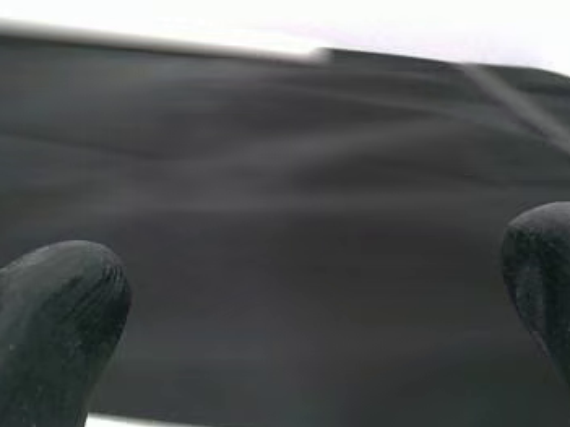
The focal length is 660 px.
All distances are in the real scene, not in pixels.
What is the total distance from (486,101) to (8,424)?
1.727 feet

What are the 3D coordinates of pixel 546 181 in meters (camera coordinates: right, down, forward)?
(0.159, -0.020, 0.407)

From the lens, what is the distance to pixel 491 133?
0.468 meters

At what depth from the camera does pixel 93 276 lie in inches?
3.41

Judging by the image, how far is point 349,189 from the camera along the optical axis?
1.156 feet

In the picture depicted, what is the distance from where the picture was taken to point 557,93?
59.1cm

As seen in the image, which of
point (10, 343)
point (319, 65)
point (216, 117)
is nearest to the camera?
point (10, 343)

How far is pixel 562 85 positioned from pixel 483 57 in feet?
0.255

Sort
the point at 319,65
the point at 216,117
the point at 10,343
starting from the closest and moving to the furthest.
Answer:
1. the point at 10,343
2. the point at 216,117
3. the point at 319,65

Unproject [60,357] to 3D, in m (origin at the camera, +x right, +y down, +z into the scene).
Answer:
(-0.026, 0.017, 0.075)

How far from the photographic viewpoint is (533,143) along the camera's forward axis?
0.465m

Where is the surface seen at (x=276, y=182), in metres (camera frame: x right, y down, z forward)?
(-0.006, -0.017, 0.347)

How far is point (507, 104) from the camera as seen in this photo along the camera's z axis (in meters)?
0.540

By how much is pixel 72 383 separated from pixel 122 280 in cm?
2.2

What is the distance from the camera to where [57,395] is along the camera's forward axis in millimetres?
75

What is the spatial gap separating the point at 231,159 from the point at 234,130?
0.149 feet

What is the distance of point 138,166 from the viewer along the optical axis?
0.345 m

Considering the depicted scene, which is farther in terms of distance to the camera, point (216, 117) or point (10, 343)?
point (216, 117)

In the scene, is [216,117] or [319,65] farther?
[319,65]

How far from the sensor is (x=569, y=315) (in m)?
0.085

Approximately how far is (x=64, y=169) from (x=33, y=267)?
0.864 feet
